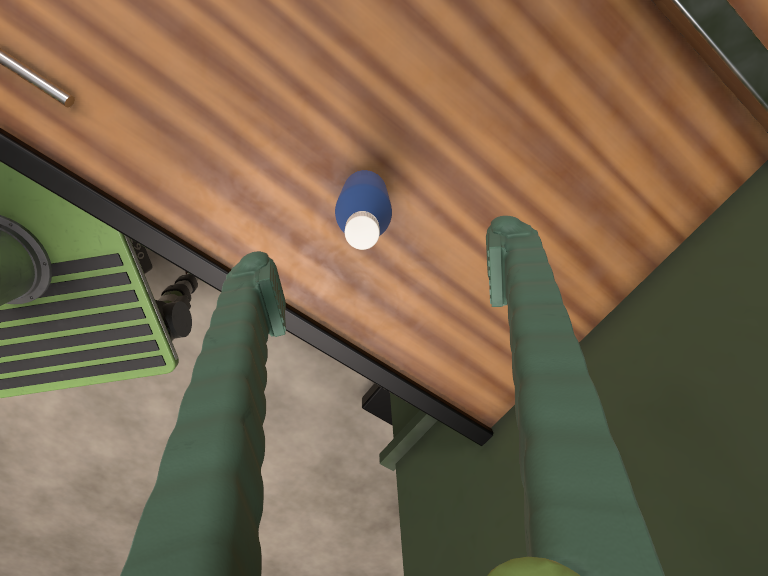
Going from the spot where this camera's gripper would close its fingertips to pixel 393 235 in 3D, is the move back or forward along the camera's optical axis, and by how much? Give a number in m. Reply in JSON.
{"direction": "forward", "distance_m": 0.329}

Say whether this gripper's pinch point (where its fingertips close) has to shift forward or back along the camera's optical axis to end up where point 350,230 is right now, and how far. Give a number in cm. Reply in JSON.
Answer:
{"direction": "forward", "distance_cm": 10.1}

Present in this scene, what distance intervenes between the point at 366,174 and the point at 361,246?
0.172 m

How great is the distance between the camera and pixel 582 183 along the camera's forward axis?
544 mm

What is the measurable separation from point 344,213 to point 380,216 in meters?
0.035

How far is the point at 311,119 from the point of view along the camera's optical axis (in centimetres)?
50.2

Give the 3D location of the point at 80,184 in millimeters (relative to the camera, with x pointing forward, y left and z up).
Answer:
(506, 389, 133)

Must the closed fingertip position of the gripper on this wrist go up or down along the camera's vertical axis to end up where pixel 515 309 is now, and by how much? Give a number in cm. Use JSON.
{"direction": "down", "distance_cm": 2.0}

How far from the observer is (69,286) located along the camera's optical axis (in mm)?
849

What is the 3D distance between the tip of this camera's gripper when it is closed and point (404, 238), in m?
0.338

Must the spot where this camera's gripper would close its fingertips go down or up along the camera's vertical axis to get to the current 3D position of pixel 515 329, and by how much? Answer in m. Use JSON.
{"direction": "down", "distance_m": 0.025}

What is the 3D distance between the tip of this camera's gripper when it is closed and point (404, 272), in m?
0.353

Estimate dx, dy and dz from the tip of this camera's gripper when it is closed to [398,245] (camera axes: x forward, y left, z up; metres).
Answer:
(0.335, -0.022, 0.049)

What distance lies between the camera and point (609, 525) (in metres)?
0.063

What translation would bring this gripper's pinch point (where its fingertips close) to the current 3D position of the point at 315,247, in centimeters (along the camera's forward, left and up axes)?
(33.2, 9.7, 4.6)

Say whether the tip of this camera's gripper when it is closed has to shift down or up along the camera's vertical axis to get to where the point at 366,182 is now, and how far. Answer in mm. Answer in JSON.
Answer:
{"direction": "up", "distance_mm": 98}

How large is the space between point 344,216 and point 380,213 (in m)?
0.035

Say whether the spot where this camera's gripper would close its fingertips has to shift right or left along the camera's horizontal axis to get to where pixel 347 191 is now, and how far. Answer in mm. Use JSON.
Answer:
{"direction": "left", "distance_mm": 36}

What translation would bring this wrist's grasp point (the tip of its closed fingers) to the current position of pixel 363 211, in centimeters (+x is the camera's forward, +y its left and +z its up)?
(11.3, 1.7, 5.5)

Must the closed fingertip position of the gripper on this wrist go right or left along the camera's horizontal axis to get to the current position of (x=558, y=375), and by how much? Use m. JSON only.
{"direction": "right", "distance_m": 0.045}
